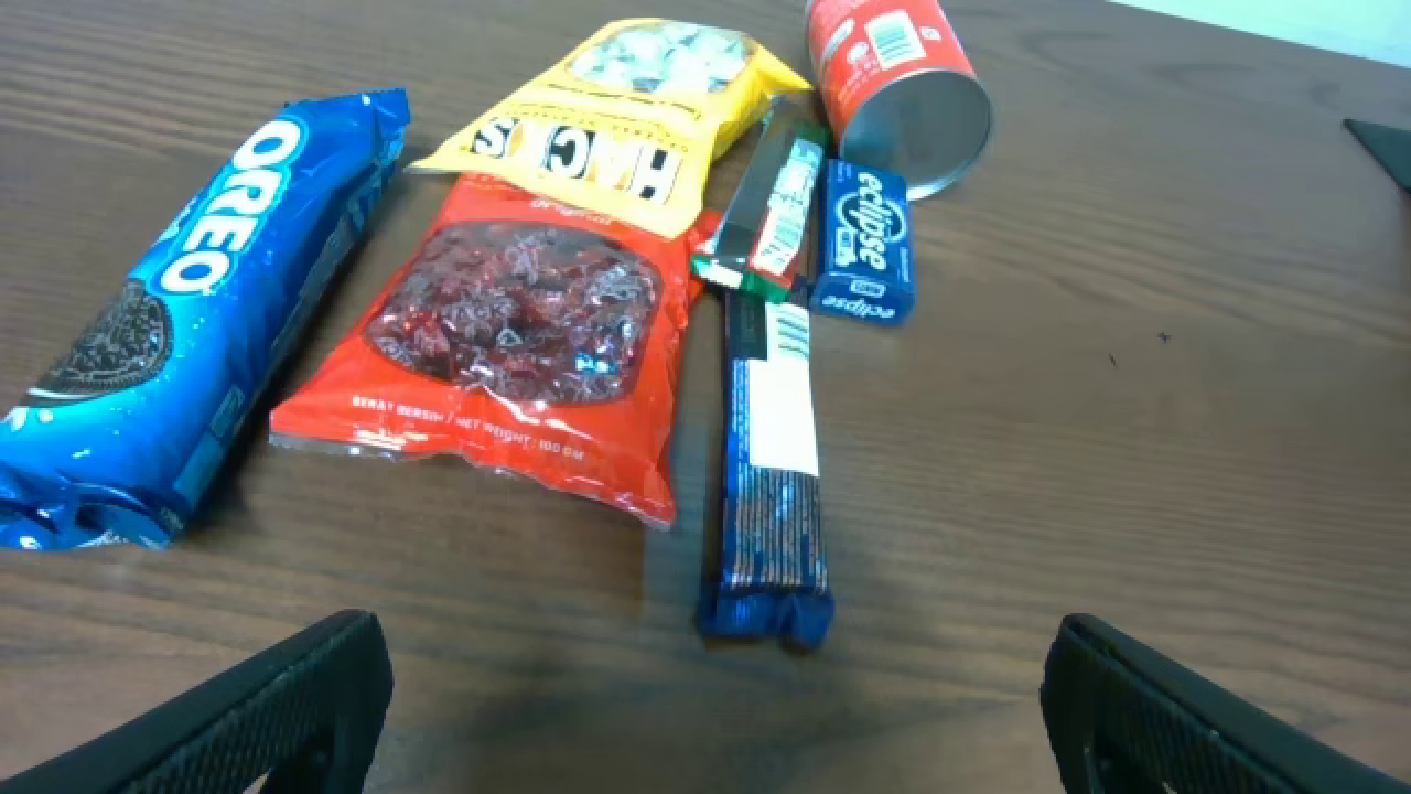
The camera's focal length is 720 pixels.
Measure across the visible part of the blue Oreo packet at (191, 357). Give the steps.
Actual size ~ 17.9 cm
Opposite edges: (29, 547), (407, 105)
Size in pixels = sqrt((407 - 29)**2 + (547 - 105)**2) = 582 px
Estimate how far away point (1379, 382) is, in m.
0.337
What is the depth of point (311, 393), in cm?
19.1
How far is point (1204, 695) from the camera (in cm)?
7.0
